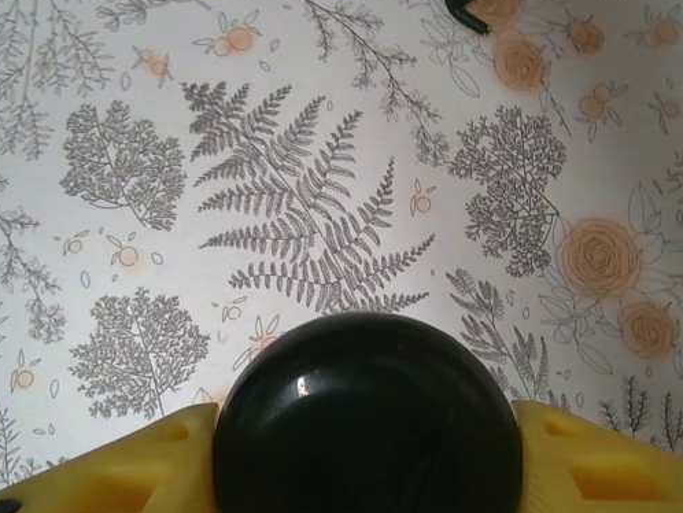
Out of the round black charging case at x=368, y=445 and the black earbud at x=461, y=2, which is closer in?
The round black charging case.
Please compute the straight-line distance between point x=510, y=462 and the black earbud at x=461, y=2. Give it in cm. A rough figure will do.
26 cm.
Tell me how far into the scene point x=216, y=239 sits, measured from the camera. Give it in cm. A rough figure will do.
26 cm.
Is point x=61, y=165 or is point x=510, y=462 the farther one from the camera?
Point x=61, y=165.
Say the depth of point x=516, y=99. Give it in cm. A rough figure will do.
27 cm.
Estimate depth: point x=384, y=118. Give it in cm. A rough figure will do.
27 cm.
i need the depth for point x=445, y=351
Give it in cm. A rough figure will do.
8 cm.
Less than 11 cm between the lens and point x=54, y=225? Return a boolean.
False
